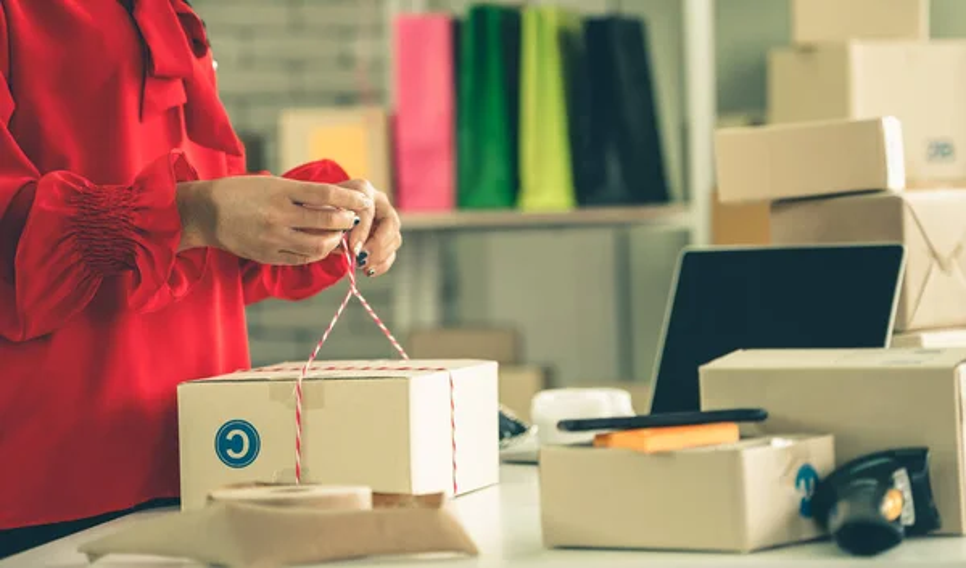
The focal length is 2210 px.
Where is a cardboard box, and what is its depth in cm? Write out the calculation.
Location: (345, 425)
Endpoints: (181, 432), (496, 422)
Span in pixels = sqrt((496 - 181)**2 + (432 - 422)**2) = 315 px
Actual span ~ 25.4 cm
Distance from the camera = focal length * actual span / span in pixels = 2210 * 25.4 / 315 = 178.2 cm
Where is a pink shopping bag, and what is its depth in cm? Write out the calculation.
Location: (425, 113)
Endpoints: (424, 15), (425, 209)
Span in pixels = sqrt((425 - 424)**2 + (209 - 15)**2) = 194 px
Actual span ~ 30.9 cm
Distance from the camera = focal length * actual span / span in pixels = 2210 * 30.9 / 194 = 352.0 cm
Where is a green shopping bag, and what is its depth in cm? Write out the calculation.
Location: (544, 111)
Endpoints: (544, 7), (544, 209)
Span in pixels = 209 - 7 = 202 px
Actual span ~ 31.6 cm
Distance from the camera = focal length * actual span / span in pixels = 2210 * 31.6 / 202 = 345.7 cm
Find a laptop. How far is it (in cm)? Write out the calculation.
Location: (765, 312)
Endpoints: (501, 454), (904, 258)
Span in pixels = sqrt((904 - 501)**2 + (454 - 258)**2) = 448 px
Actual span ~ 42.7 cm
Distance from the camera = focal length * actual span / span in pixels = 2210 * 42.7 / 448 = 210.6 cm
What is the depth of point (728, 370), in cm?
169.8
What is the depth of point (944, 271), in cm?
213.5
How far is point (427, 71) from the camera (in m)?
3.50
